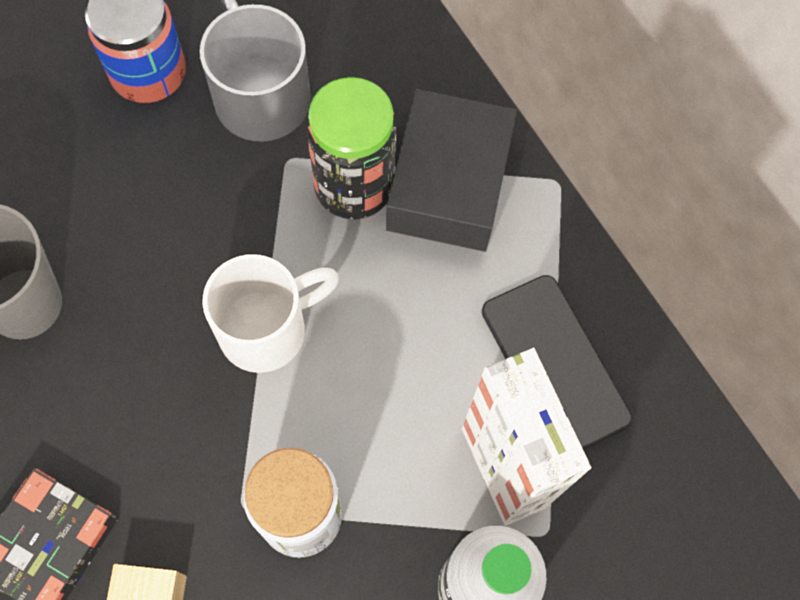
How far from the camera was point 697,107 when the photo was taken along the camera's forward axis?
1.199 m

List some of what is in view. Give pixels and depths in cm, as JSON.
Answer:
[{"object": "mug", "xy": [256, 65], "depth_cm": 95.2}, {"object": "box", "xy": [450, 170], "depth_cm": 86.8}]

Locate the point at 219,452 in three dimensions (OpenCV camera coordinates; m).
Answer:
(-0.146, 0.123, 0.839)

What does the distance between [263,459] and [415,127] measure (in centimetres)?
32.6

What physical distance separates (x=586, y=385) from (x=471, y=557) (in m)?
0.232

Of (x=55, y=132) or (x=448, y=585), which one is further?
(x=55, y=132)

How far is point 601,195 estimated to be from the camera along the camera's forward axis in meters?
1.556

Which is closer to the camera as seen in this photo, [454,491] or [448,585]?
[448,585]

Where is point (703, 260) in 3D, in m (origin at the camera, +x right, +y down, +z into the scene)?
(0.401, -0.052, 1.373)

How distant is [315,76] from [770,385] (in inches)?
30.73

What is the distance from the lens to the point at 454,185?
86.4 cm

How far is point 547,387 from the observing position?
0.667m

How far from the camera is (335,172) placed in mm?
820

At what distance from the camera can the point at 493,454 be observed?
2.480 feet

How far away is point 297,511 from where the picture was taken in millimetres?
697

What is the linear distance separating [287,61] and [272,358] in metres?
0.291

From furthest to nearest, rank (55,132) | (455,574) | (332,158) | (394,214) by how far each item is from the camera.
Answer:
(55,132)
(394,214)
(332,158)
(455,574)

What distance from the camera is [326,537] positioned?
764 millimetres
